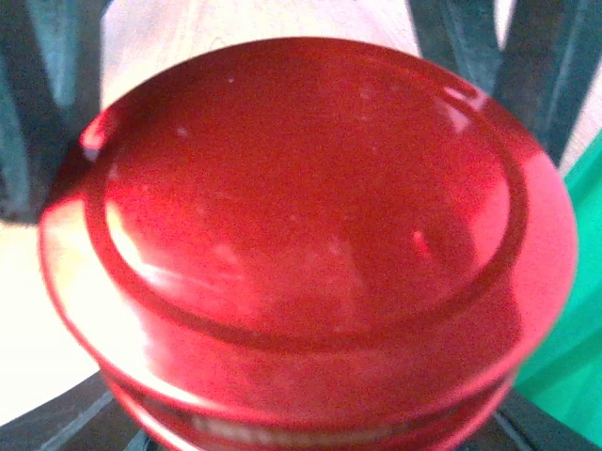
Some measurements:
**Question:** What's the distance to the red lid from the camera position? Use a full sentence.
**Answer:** Looking through the camera, the red lid is about 3.5 centimeters away.

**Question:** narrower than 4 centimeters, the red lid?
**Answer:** no

